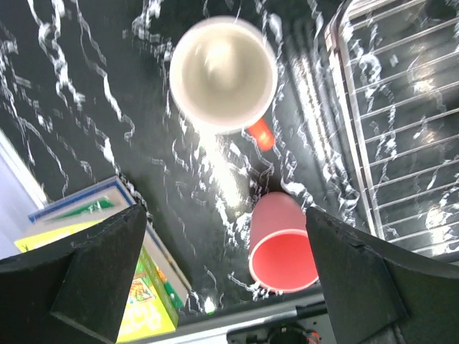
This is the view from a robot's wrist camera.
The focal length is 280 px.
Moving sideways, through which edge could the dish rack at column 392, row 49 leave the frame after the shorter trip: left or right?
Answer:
right
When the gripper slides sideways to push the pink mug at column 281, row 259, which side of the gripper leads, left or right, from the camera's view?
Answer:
right
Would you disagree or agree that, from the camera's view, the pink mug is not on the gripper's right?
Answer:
disagree
